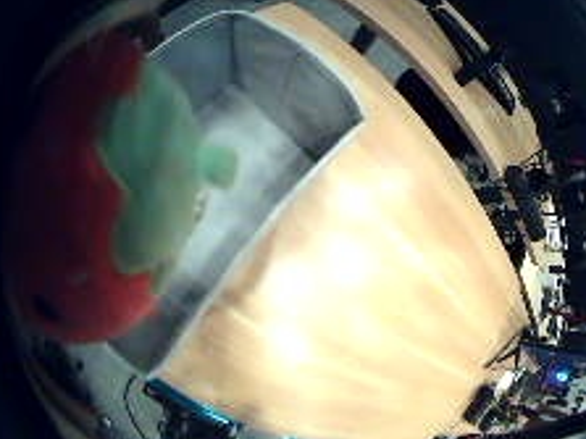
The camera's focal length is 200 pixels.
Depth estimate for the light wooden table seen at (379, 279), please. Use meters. It's roughly 0.333 meters from the lens.
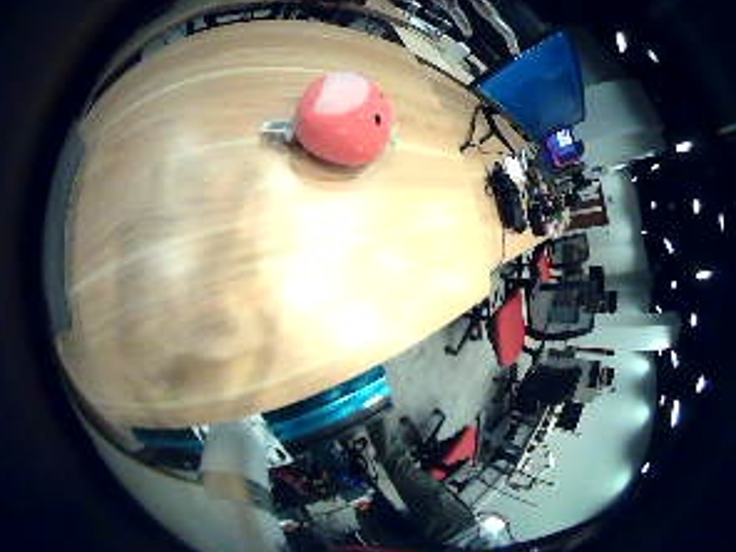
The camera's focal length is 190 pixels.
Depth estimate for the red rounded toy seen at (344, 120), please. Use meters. It's roughly 0.143 meters from the lens.
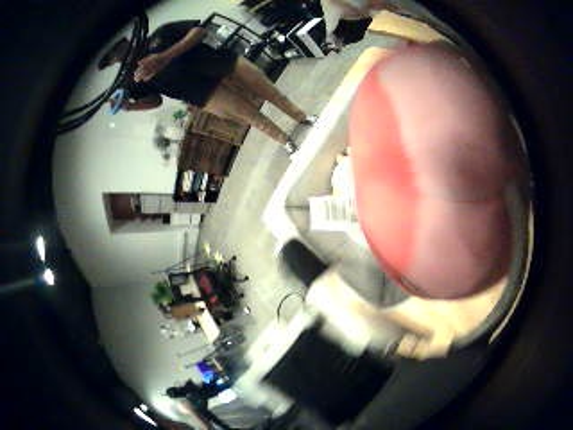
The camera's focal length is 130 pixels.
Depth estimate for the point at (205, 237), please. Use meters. It's roughly 2.832 meters from the lens.
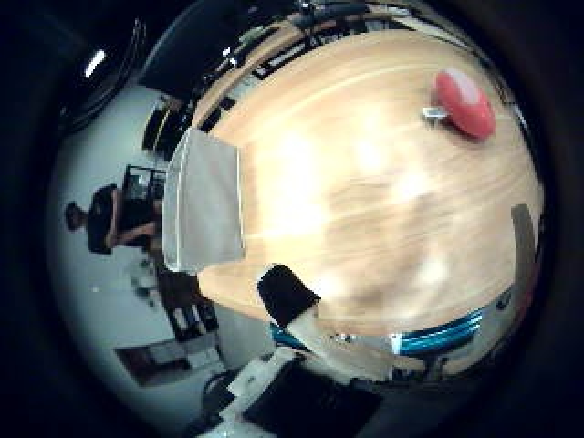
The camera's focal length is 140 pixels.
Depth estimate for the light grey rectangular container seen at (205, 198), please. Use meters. It's roughly 0.266 meters from the lens.
